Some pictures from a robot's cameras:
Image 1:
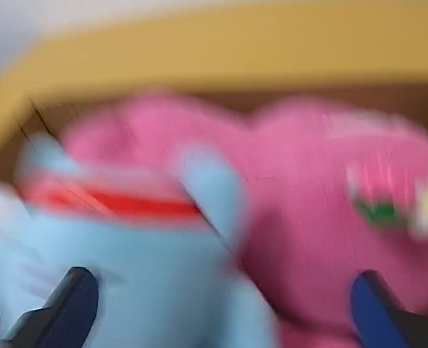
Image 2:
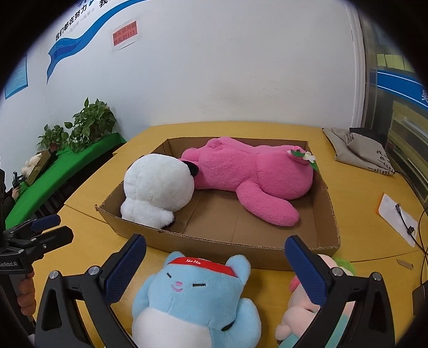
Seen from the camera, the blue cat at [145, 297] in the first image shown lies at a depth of 0.164 m.
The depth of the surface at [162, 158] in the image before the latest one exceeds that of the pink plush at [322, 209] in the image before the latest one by 0.061 m.
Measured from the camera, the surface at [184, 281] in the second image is 0.151 m away.
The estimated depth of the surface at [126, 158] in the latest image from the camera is 0.676 m.
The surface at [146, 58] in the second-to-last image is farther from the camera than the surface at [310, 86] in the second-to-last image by 0.345 m.
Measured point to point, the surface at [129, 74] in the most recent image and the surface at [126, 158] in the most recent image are 0.671 m apart.
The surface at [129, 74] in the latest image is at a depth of 0.878 m.
